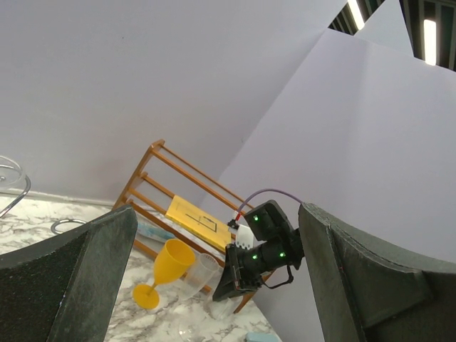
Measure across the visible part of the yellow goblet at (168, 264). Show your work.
True span ~ 18.3 cm
Opposite edges: (137, 302), (186, 244)
Span in pixels = sqrt((186 - 137)**2 + (302 - 244)**2) = 76 px
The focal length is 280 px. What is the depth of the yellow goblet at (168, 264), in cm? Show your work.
Distance from the camera = focal length * true span / span in pixels = 280 * 18.3 / 76 = 67.4 cm
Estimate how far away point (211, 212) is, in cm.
124.5
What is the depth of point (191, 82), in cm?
86.2
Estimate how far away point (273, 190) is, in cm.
95.4
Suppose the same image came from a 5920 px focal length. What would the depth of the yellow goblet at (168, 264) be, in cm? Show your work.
Distance from the camera = focal length * true span / span in pixels = 5920 * 18.3 / 76 = 1425.5 cm
